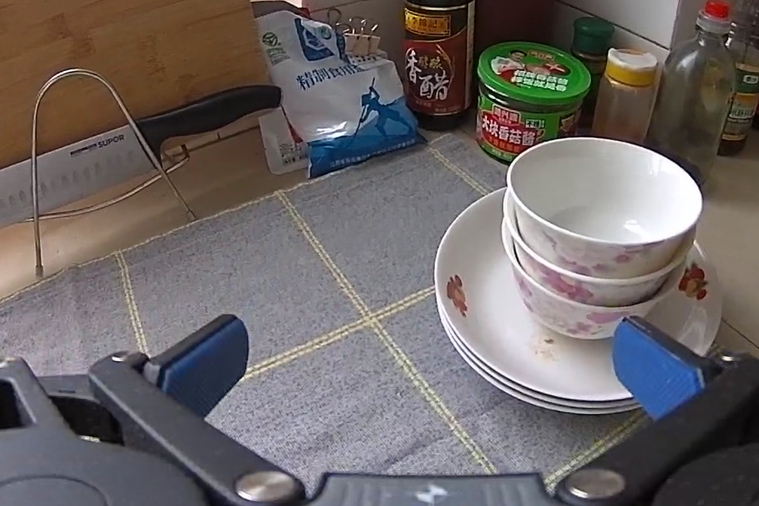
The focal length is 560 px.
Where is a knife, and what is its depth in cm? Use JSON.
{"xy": [79, 169], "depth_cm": 38.4}
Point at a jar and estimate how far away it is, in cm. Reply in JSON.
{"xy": [531, 87], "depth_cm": 47.5}
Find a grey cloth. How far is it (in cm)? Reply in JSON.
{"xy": [355, 380], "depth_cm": 32.7}
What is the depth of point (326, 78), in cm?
49.2
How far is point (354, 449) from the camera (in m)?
0.29
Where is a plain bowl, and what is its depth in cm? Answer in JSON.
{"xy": [598, 207], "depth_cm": 33.5}
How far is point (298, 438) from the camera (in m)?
0.29
